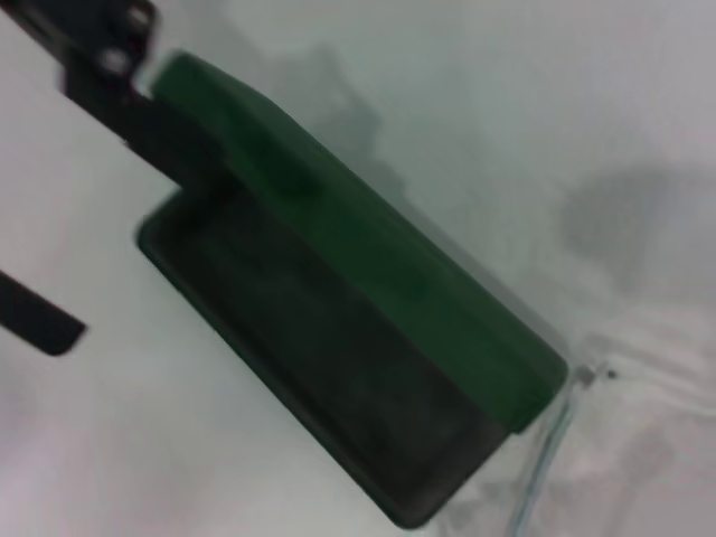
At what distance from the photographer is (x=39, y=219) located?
1.000ft

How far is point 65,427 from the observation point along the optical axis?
276 mm

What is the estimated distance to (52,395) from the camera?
28.0 centimetres

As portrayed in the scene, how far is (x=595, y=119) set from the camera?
26.9cm

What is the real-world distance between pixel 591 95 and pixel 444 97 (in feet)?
0.190

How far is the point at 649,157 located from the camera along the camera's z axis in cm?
26.3

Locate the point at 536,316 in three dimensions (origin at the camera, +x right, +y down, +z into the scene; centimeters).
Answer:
(6.5, 1.7, 25.6)

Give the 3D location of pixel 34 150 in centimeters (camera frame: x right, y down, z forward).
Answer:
(-15.2, -5.5, 31.5)

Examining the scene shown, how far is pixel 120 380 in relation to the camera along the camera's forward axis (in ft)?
0.910

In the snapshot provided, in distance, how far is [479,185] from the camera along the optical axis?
270 millimetres

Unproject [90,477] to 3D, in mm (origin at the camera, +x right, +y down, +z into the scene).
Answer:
(-108, 81, 269)

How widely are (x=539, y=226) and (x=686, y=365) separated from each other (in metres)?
0.072

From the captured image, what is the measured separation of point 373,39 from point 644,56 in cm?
11.2

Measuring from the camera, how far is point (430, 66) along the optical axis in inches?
11.33

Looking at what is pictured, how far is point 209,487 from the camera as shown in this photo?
10.28 inches

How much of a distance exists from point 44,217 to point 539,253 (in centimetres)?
21.5

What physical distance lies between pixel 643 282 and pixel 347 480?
133 millimetres

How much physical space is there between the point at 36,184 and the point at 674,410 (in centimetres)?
28.2
